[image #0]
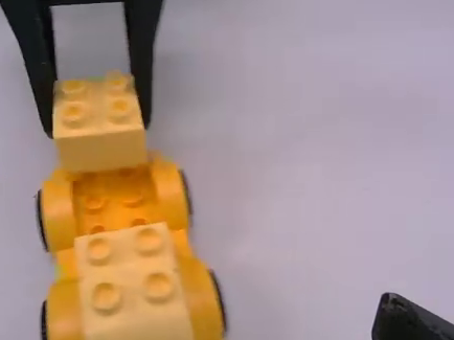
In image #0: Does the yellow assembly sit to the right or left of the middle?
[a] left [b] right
a
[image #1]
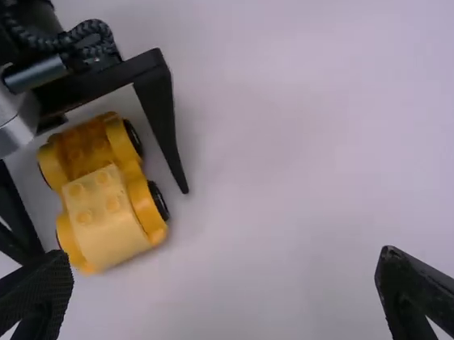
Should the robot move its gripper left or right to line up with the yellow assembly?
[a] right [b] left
b
